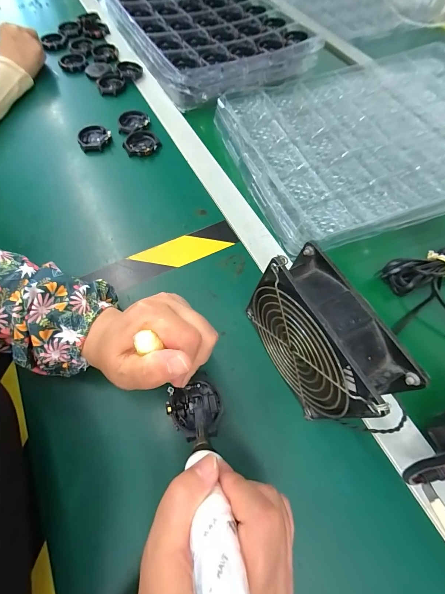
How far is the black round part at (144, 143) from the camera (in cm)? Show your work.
Edge pixels: (123, 144), (161, 144)
Physical span: about 6.1 cm
Span in pixels = 161 - 123 = 38 px
Focal length: about 280 px
Depth = focal length * physical span / span in pixels = 280 * 6.1 / 38 = 44.9 cm
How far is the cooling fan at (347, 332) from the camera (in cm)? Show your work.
Edge pixels: (266, 267), (385, 415)
Physical span: about 16.2 cm
Span in pixels = sqrt((385 - 266)^2 + (415 - 267)^2) = 190 px
Depth = focal length * physical span / span in pixels = 280 * 16.2 / 190 = 23.9 cm
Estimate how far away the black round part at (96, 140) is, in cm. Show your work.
Edge pixels: (77, 139), (111, 139)
Physical span: about 5.5 cm
Span in pixels = 111 - 77 = 34 px
Depth = focal length * physical span / span in pixels = 280 * 5.5 / 34 = 45.3 cm
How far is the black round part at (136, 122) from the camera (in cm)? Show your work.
Edge pixels: (118, 122), (150, 122)
Physical span: about 5.3 cm
Span in pixels = 150 - 118 = 32 px
Depth = focal length * physical span / span in pixels = 280 * 5.3 / 32 = 46.4 cm
